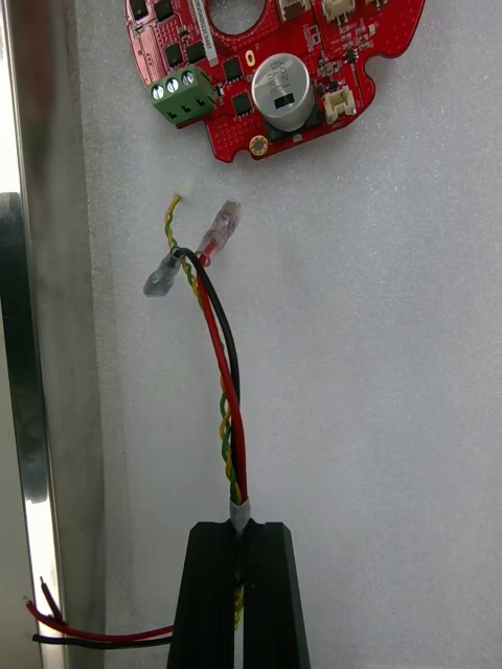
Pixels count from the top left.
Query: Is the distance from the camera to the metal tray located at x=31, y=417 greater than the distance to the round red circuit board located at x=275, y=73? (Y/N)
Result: Y.
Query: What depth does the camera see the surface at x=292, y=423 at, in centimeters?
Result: The depth is 14.9 cm.
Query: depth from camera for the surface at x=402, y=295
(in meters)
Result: 0.138 m or so.
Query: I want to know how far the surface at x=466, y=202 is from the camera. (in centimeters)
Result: The camera is 13.2 cm from the surface at x=466, y=202.
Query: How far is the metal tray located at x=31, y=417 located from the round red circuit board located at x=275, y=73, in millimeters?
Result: 125 mm or so.
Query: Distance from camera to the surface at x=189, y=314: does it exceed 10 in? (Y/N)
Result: N.
